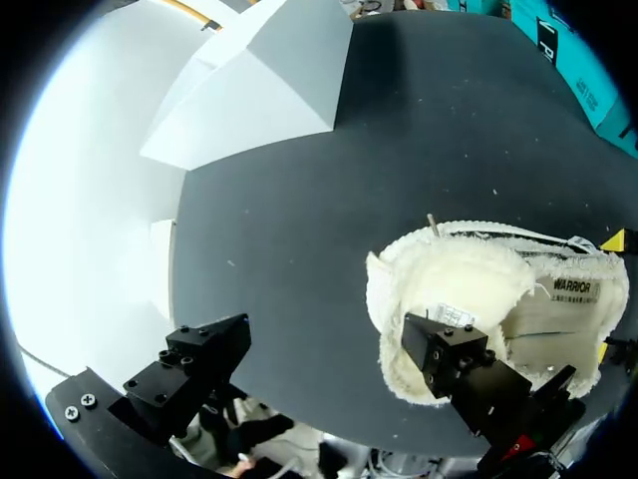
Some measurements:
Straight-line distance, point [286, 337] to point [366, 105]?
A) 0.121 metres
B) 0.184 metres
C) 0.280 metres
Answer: C
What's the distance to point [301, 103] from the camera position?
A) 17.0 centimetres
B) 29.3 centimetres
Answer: A
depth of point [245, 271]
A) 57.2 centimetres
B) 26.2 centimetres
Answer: B
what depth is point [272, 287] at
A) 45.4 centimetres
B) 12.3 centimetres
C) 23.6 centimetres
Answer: C
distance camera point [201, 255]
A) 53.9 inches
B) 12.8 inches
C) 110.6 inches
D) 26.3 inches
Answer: B
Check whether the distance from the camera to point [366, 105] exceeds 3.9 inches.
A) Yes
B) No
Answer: A
